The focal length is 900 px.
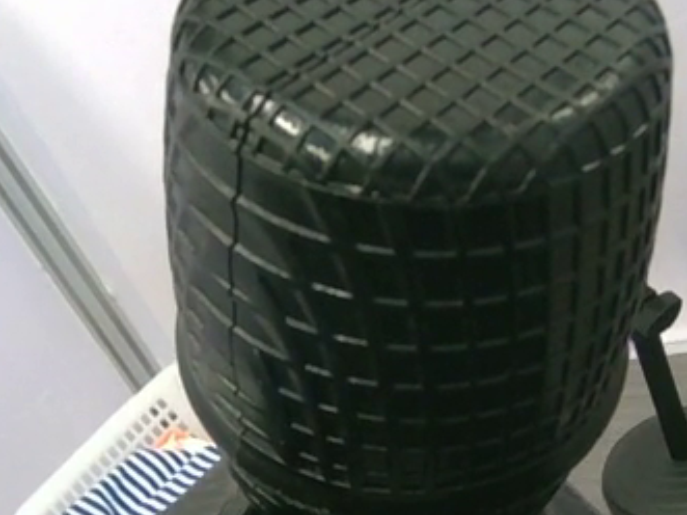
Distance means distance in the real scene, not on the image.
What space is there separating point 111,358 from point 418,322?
0.94 metres

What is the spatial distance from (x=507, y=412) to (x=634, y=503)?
483mm

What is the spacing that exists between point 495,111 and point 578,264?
0.01 metres

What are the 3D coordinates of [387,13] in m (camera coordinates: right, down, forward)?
(0.004, -0.020, 0.077)

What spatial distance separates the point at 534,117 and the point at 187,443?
2.224 feet

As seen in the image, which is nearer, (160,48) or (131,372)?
(160,48)

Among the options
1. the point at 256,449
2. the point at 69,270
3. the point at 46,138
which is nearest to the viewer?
the point at 256,449

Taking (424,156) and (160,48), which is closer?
(424,156)

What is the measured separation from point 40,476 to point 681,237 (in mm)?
631

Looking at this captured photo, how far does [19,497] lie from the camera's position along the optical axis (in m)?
0.85

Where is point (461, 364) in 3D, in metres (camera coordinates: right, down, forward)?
(0.010, 0.009, 0.073)

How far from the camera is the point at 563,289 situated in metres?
0.07

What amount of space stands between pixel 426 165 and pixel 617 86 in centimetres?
1.8

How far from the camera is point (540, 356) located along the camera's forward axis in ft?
0.24

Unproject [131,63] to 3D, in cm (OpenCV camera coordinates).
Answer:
(-17.3, -15.8, 77.8)

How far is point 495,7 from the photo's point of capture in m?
0.08

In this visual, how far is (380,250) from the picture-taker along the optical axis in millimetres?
68

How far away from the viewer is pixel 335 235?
68 millimetres

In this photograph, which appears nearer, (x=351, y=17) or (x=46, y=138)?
(x=351, y=17)

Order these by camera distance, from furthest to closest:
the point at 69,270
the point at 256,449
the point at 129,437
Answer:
the point at 69,270 → the point at 129,437 → the point at 256,449

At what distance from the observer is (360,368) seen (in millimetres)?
74

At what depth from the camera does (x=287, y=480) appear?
0.285 ft

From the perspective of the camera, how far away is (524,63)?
72 mm
